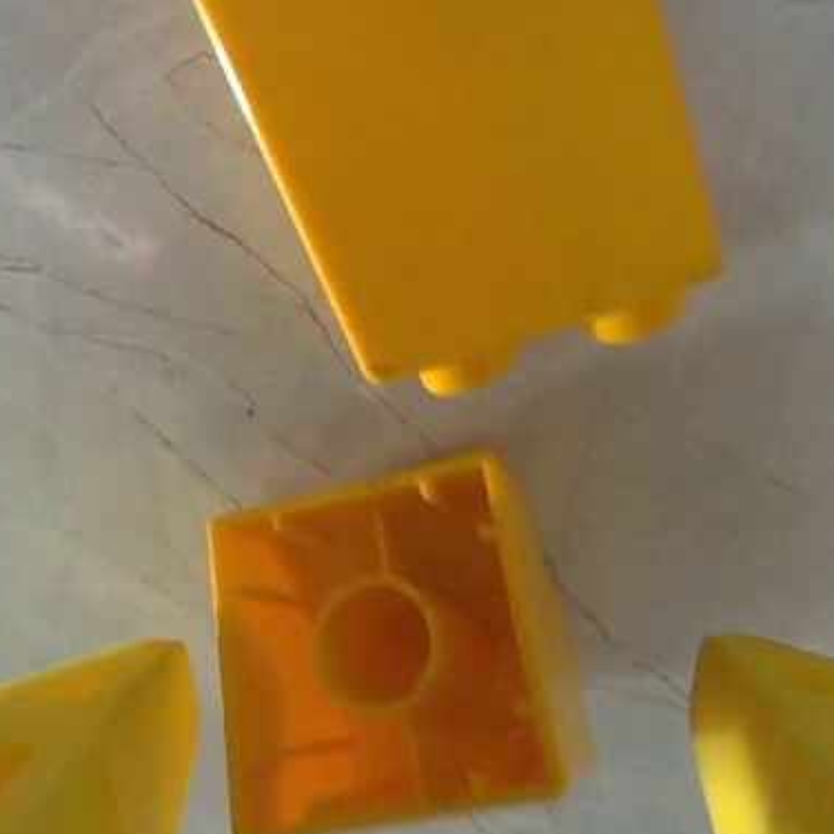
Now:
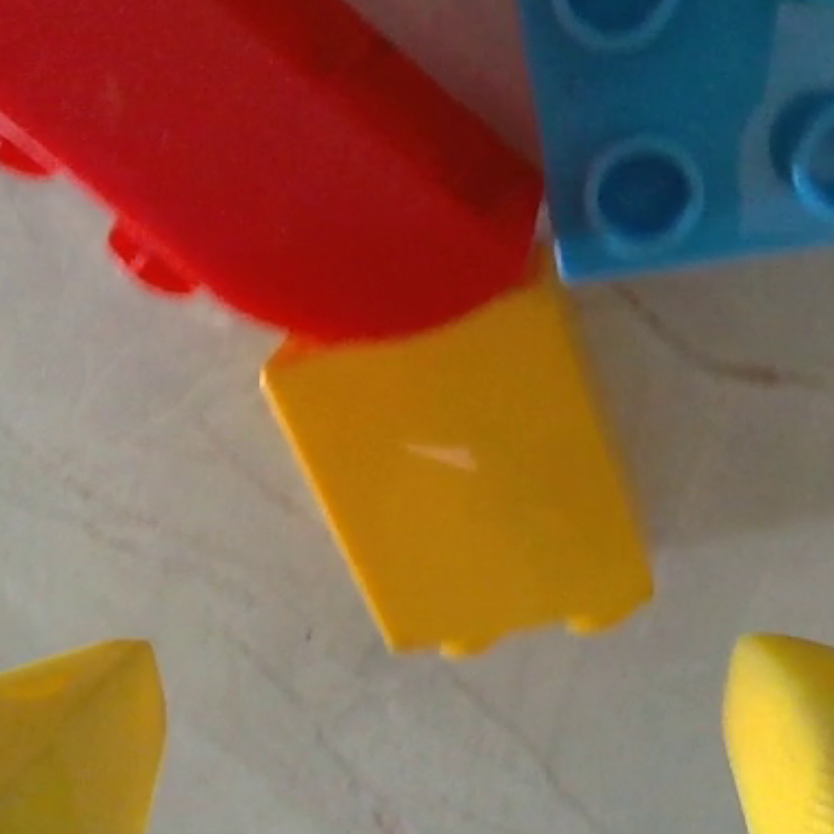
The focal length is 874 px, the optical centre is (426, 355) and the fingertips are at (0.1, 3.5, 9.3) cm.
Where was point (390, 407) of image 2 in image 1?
out of view
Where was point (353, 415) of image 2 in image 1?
[314, 3]
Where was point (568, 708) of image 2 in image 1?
[581, 486]
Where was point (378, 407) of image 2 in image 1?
out of view
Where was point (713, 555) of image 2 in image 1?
[773, 258]
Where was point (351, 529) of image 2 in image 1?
[309, 195]
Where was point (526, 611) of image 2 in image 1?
[545, 311]
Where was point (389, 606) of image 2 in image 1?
[361, 313]
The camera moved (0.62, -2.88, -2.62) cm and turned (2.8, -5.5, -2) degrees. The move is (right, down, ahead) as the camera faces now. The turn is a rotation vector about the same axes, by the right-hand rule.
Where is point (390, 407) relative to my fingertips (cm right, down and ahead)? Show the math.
Match in image 1: out of view, so can't triangulate
Depth by eye ≈ 8.9 cm
Right of the camera = (x - centre x) × depth / focal length = (390 - 426) × 8.9 / 874 = -0.4 cm
Down from the camera = (y - centre y) × depth / focal length = (407 - 355) × 8.9 / 874 = 0.5 cm
Offset = (right, down, depth) - fingertips = (-0.4, 0.5, 8.9) - (0.1, 3.5, 9.3) = (-0.5, -3.0, -0.4) cm
Would the fingertips close on that exact spot? no
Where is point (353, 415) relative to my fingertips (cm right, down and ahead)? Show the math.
Match in image 1: (314, 3)
Lens distortion: small
Corrected for the turn = (314, 3) rotated by (-2.8, 5.5, 2) degrees = (411, 52)
Parallax in y = 52 - 415 = -363 px
Pixels from centre = 52 - 355 = -303 px
Depth = (focal length × move down - pixels from centre × move ahead) / parallax = (874 × (-2.88) - (-303) × (-2.62)) / (-363) = (-2517.12 - 793.86) / (-363) = -3310.98 / (-363) = 9.1 cm
Right of the camera = (x - centre x) × depth / focal length = (353 - 426) × 9.1 / 874 = -0.8 cm
Down from the camera = (y - centre y) × depth / focal length = (415 - 355) × 9.1 / 874 = 0.6 cm
Offset = (right, down, depth) - fingertips = (-0.8, 0.6, 9.1) - (0.1, 3.5, 9.3) = (-0.9, -2.9, -0.2) cm
Would the fingertips close on that exact spot? no
